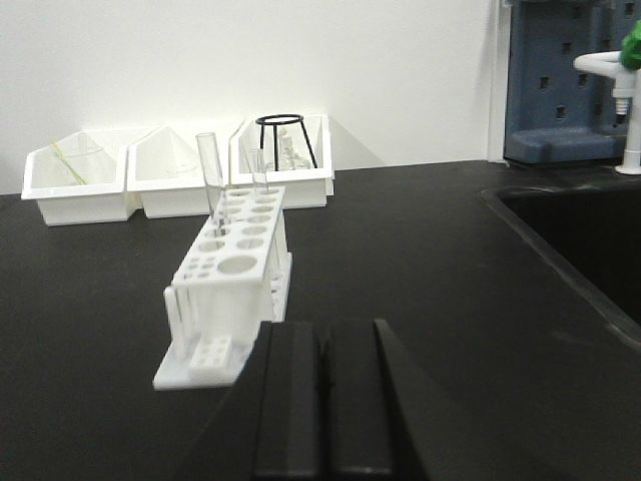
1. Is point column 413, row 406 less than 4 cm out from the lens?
No
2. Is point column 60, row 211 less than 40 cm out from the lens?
No
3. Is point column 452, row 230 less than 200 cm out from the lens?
Yes
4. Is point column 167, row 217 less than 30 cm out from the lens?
No
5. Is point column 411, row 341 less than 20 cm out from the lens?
No
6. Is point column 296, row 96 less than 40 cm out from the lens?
No
